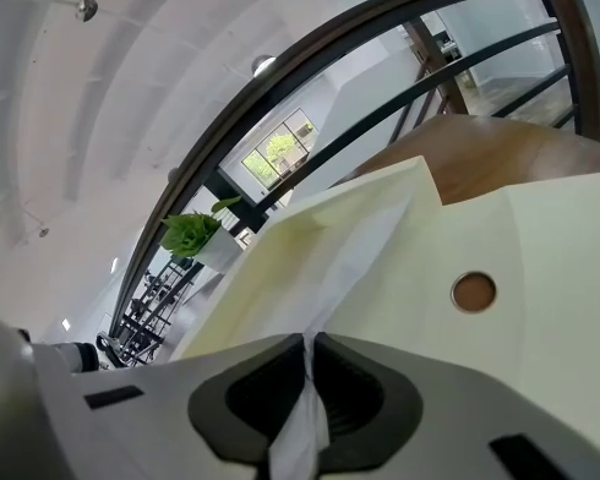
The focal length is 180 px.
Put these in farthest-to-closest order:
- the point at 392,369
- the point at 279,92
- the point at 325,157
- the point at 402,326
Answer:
the point at 325,157 → the point at 279,92 → the point at 402,326 → the point at 392,369

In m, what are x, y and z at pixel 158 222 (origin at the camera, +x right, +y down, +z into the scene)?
(-0.462, -0.060, 0.526)

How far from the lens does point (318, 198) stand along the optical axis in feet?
0.65

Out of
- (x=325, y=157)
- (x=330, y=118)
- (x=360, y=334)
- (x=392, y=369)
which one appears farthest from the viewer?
(x=330, y=118)

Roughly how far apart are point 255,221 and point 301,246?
12.88 inches

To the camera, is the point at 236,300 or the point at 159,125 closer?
the point at 236,300

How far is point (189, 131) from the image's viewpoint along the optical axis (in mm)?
3773

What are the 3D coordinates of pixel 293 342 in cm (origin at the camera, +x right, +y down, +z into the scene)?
(-0.4, 5.7, 9.4)

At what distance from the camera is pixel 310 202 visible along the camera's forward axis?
0.21 metres

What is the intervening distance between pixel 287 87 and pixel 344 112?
1621 mm

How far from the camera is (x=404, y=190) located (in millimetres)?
141

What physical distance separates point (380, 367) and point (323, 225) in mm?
167

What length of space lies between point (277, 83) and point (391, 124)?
5.822ft

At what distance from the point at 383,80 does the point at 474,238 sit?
211.2 centimetres

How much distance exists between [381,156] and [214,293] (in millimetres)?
375

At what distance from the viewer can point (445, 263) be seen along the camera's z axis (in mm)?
109

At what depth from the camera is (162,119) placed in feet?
9.96

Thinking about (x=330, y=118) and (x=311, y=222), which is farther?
(x=330, y=118)

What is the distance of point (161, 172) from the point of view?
4.09 metres

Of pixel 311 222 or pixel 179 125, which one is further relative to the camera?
pixel 179 125

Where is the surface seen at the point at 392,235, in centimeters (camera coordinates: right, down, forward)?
(8.1, -0.4, 15.2)

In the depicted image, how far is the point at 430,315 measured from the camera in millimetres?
96

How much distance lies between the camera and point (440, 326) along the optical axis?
87mm
